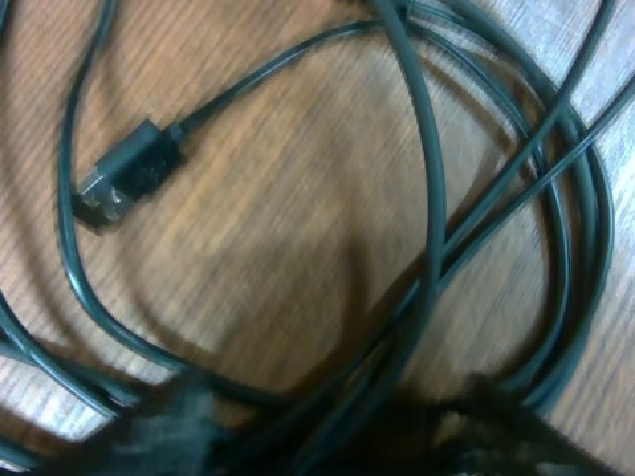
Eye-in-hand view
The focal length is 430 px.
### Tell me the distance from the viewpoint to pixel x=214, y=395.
0.102 m

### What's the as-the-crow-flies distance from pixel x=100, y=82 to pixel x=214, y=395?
0.085 m

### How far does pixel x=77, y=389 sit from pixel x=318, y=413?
0.056 m

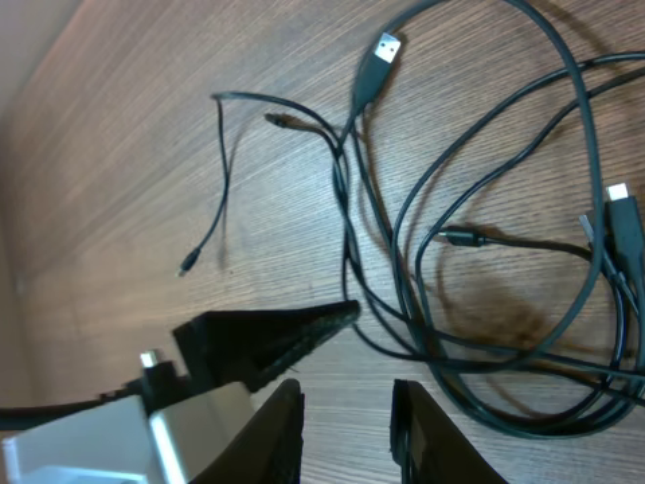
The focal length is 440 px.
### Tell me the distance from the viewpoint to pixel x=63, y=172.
0.610 m

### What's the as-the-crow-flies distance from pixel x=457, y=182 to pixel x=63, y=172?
0.565 m

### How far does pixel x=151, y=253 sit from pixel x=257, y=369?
0.309 m

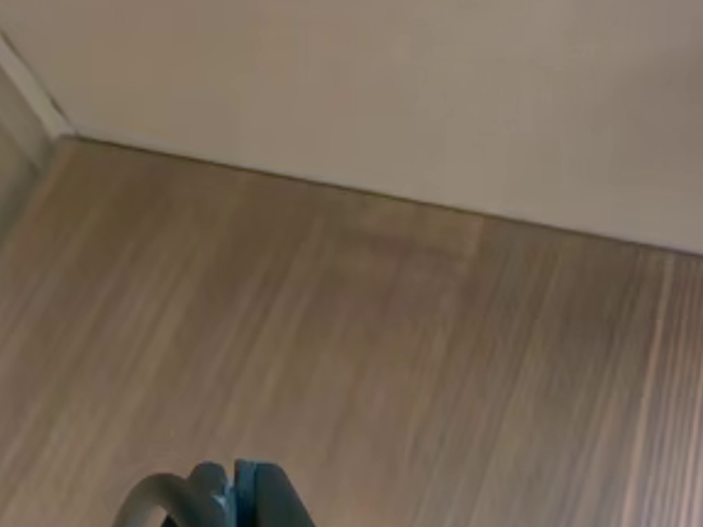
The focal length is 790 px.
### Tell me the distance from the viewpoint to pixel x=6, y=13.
0.550 m

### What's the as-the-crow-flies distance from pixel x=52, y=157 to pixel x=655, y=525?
0.541 m

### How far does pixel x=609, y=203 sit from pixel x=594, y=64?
0.134 m

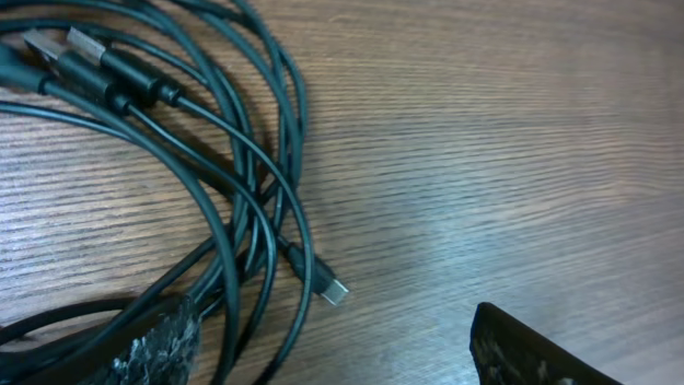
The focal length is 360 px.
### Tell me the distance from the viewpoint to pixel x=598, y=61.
0.223 m

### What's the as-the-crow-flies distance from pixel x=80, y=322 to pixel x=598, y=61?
0.294 m

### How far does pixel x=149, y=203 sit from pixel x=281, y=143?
0.049 m

